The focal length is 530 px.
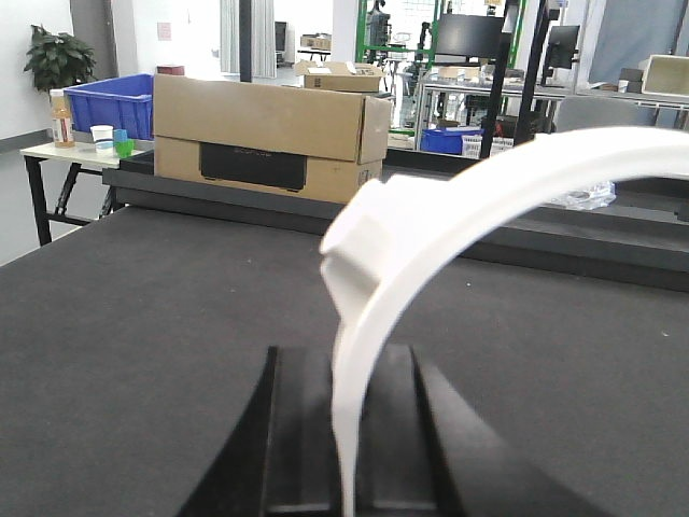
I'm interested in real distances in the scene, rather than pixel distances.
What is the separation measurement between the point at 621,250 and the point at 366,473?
1.013 m

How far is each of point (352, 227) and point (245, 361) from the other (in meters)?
0.637

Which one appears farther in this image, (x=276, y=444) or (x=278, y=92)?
(x=278, y=92)

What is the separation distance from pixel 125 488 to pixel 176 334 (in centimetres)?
26.4

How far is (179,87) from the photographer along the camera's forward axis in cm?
109.8

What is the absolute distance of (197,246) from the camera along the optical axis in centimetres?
101.6

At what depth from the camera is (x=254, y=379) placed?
2.175 feet

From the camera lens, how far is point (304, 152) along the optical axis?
3.513 feet

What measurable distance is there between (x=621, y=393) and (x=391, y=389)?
69.4 centimetres

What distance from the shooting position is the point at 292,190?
1105mm

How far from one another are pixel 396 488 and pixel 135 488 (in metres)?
0.503

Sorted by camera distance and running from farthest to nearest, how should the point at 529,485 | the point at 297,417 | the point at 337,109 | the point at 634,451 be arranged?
the point at 337,109 > the point at 634,451 > the point at 297,417 > the point at 529,485

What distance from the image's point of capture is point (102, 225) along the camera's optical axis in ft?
3.581

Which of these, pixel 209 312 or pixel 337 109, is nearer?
pixel 209 312

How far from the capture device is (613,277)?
0.992 m

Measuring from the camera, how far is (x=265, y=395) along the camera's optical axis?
0.095m

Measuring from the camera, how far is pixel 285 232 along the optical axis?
1106mm

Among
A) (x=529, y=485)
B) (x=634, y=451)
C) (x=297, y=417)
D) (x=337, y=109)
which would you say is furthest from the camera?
(x=337, y=109)

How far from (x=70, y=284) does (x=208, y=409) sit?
1.296 feet

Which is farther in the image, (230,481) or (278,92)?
(278,92)

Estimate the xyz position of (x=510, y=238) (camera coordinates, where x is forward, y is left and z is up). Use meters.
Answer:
(1.015, -0.317, 0.005)

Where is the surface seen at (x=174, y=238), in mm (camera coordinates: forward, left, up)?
(1040, 328, 5)

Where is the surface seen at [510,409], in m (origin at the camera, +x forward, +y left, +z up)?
(0.636, -0.198, -0.200)
